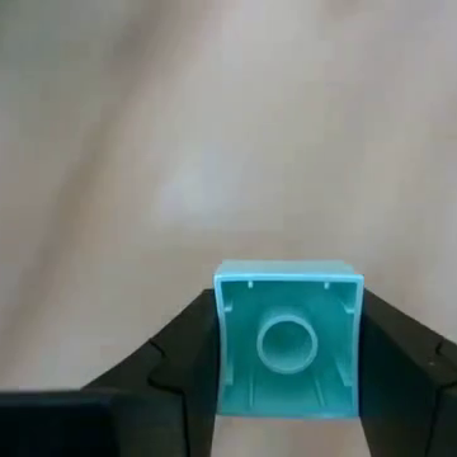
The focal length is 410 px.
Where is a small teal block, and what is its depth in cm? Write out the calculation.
Location: (288, 302)
Endpoints: (221, 339), (357, 339)
Span in pixels = 357 − 221 = 136 px
Physical span ≈ 2.9 cm
Depth = focal length × physical span / span in pixels = 410 × 2.9 / 136 = 8.7 cm
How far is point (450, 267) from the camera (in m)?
0.171
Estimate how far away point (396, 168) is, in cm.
15.6
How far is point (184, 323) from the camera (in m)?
0.083
